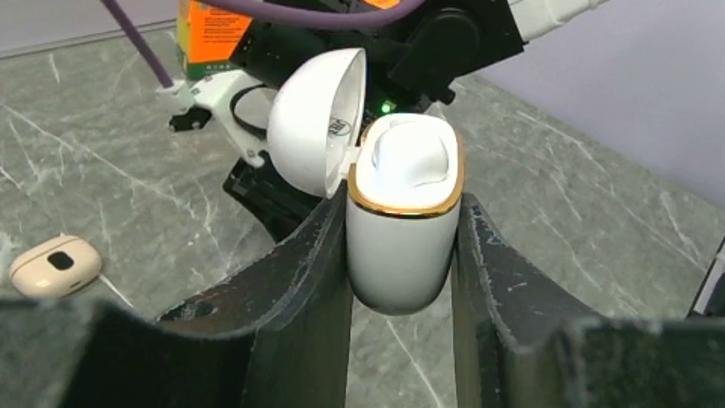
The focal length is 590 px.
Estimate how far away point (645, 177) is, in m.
0.78
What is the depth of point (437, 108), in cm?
79.2
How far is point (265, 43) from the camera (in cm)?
33.3
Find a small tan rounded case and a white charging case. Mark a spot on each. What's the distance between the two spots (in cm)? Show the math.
Small tan rounded case: pixel (61, 265), depth ≈ 41.8 cm
White charging case: pixel (402, 174), depth ≈ 11.4 cm
Gap in the image plane ≈ 27.3 cm
Depth gap = 41.8 - 11.4 = 30.4 cm
Straight-line distance = √(gap in the image plane² + depth gap²) = √(27.3² + 30.4²) = 40.9 cm
